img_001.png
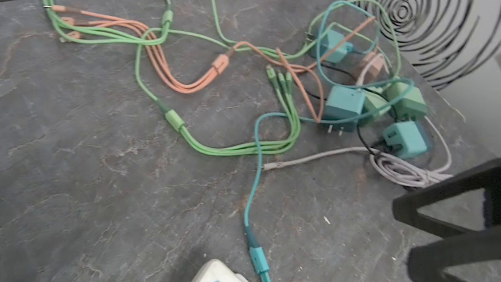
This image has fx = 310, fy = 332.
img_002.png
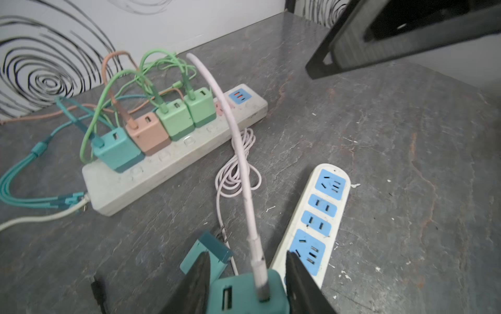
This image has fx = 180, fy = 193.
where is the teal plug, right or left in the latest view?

Left

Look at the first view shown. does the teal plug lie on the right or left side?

Right

